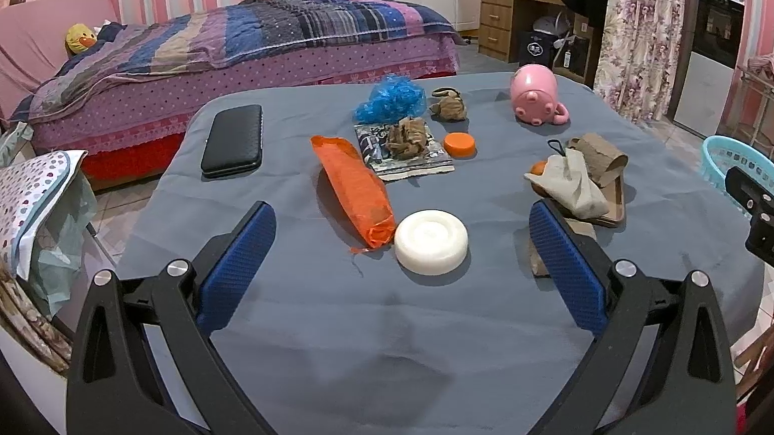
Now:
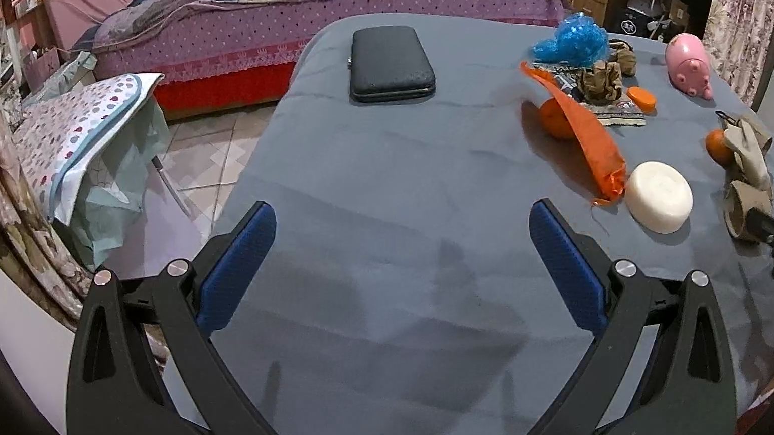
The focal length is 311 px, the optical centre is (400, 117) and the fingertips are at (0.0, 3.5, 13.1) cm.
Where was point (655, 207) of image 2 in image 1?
[413, 253]
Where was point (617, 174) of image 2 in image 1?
[380, 226]
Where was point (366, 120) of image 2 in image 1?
[206, 193]
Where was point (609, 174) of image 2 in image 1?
[371, 226]
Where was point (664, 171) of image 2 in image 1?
[433, 218]
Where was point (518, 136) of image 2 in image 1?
[310, 198]
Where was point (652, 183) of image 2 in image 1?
[417, 231]
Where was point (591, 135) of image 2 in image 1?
[358, 194]
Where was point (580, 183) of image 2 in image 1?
[351, 234]
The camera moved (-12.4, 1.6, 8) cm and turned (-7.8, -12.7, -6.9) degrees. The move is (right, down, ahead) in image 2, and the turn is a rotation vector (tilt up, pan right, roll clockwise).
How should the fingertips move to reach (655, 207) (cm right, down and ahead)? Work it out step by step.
Match in image 1: (413, 253)
Lens distortion: too large to triangulate
Depth by eye ≈ 14.9 cm
Right of the camera ≈ 17.2 cm
Down from the camera ≈ 6.1 cm
Offset = (right, down, depth) - fingertips = (17.2, 6.1, 14.9) - (0.0, 3.5, 13.1) = (17.2, 2.6, 1.8) cm
Is that point where the fingertips would close? no
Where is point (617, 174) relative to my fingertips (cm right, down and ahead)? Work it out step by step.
Match in image 1: (380, 226)
Lens distortion: too large to triangulate
Depth by eye ≈ 17.9 cm
Right of the camera ≈ 15.4 cm
Down from the camera ≈ 4.1 cm
Offset = (right, down, depth) - fingertips = (15.4, 4.1, 17.9) - (0.0, 3.5, 13.1) = (15.4, 0.6, 4.8) cm
Is that point where the fingertips would close? no
